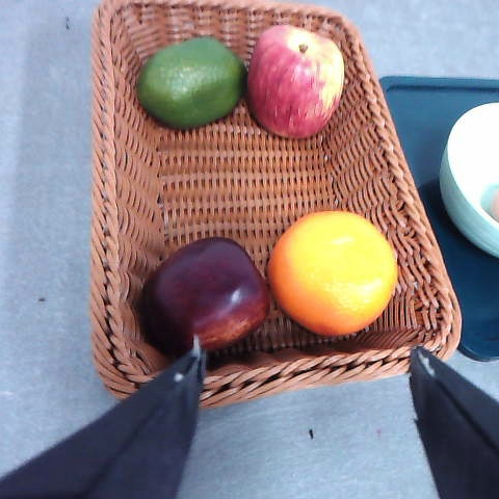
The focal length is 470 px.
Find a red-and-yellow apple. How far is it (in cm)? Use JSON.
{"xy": [296, 79], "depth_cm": 32.3}
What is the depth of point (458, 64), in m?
0.500
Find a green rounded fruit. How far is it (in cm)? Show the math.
Position in the image: (191, 82)
Endpoints: (139, 99), (244, 68)
Size in pixels = sqrt((244 - 139)^2 + (99 - 68)^2) = 109 px
Real size ≈ 7.8 cm
Distance from the camera = focal length * real size / size in pixels = 470 * 7.8 / 109 = 33.6 cm
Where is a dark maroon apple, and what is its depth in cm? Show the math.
Position in the image: (206, 296)
Endpoints: (142, 329), (256, 269)
Size in pixels = sqrt((256 - 142)^2 + (329 - 269)^2) = 129 px
Real size ≈ 6.8 cm
Distance from the camera = focal length * real size / size in pixels = 470 * 6.8 / 129 = 24.8 cm
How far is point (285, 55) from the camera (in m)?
0.324
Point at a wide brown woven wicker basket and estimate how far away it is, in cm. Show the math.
Position in the image: (123, 208)
Endpoints: (93, 203), (422, 203)
Size in pixels = 422 - 93 = 329 px
Real size ≈ 19.9 cm
Distance from the camera = focal length * real size / size in pixels = 470 * 19.9 / 329 = 28.4 cm
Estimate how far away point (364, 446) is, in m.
0.289
